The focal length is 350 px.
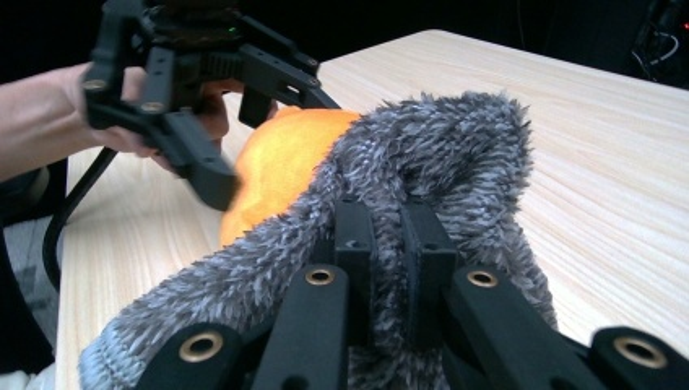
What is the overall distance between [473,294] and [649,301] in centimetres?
21.0

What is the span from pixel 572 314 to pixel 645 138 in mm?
222

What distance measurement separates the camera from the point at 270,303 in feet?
0.261

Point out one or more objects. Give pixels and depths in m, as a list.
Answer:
- grey sock (439,163): 0.087 m

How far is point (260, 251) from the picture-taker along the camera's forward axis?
8.1 cm

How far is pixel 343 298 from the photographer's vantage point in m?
0.061

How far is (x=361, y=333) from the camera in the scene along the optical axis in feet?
0.243

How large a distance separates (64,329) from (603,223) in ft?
1.228

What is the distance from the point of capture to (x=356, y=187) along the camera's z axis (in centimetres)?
8.8

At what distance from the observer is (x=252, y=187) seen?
0.143m

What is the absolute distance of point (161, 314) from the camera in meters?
0.074

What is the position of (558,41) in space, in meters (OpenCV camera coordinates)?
(0.843, -0.604, 1.379)

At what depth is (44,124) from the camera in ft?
0.815

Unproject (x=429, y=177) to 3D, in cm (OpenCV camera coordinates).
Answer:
(2.1, -0.4, 8.9)

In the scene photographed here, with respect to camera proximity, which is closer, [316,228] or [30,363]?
[316,228]

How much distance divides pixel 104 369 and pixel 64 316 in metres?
0.229

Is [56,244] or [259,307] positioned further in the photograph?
[56,244]

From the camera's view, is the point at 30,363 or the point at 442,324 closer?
the point at 442,324
